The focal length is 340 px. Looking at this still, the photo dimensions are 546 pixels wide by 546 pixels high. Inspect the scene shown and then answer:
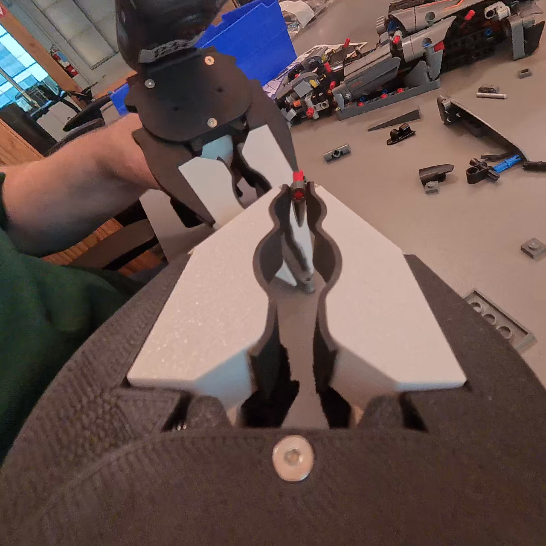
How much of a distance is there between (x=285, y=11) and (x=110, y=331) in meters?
0.777

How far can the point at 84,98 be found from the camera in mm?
3829

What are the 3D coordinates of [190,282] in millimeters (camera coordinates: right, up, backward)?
(-20, -1, -88)

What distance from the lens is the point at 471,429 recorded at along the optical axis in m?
0.059

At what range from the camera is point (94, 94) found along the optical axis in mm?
4025

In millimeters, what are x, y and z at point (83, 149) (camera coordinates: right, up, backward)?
(-155, 105, -284)

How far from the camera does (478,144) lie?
0.221 meters

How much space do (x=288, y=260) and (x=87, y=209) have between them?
0.700ft

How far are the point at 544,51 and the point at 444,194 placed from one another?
0.170m

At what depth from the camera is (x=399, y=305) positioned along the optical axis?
80 mm

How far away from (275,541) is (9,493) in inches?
1.53

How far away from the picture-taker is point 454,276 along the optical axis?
0.178 metres

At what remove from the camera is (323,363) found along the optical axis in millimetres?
80

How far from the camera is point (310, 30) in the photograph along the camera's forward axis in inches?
24.79

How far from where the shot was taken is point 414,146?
0.254 meters

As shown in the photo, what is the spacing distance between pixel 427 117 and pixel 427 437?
287 millimetres

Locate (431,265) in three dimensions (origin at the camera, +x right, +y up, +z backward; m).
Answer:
(0.089, 0.005, -0.188)
